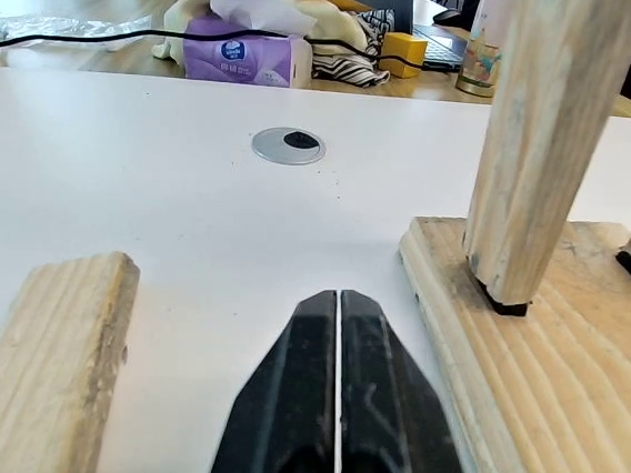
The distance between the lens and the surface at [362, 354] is 65 mm.
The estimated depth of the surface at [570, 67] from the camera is 92 mm.
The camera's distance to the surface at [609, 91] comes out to 94 mm.
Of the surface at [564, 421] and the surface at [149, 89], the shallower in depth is the surface at [564, 421].
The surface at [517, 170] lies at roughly 113 mm from the camera.
